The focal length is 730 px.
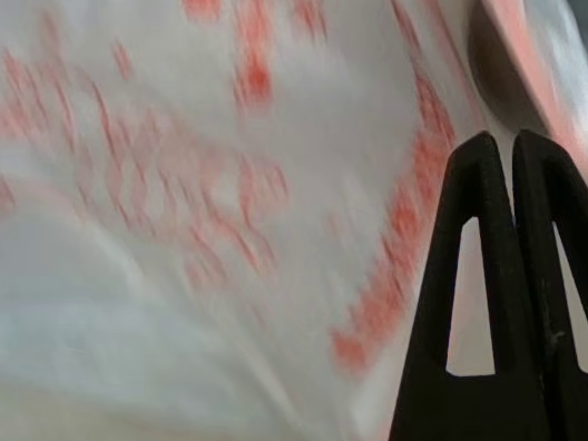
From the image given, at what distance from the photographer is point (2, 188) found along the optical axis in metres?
0.49

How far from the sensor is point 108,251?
0.51 m

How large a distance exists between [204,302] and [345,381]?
109 millimetres

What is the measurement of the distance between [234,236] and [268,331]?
6.5cm

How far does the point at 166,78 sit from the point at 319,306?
167 millimetres

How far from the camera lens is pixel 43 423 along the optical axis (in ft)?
1.89

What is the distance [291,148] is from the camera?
1.452ft

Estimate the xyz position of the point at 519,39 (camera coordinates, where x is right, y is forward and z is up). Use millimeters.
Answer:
(75, 232, 61)

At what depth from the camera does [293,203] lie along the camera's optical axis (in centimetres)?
46.5

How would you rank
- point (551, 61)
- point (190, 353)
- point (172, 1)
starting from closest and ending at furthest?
point (551, 61) → point (172, 1) → point (190, 353)

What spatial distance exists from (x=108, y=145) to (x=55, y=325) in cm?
12.8

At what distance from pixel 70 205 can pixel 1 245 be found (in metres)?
0.04

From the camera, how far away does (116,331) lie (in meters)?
0.52

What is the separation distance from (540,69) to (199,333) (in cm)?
33.9

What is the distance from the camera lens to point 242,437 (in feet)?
1.89

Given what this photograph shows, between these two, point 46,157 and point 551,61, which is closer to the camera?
point 551,61

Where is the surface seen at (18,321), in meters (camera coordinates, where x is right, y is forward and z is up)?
(-0.165, 0.495, -0.061)

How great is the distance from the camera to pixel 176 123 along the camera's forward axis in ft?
1.39

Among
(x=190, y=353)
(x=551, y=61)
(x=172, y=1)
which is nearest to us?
(x=551, y=61)

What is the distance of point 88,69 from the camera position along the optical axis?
0.43 metres

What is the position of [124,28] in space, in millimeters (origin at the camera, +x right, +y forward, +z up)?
(-88, 413, 104)

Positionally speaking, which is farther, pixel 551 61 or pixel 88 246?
pixel 88 246

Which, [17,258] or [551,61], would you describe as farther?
[17,258]
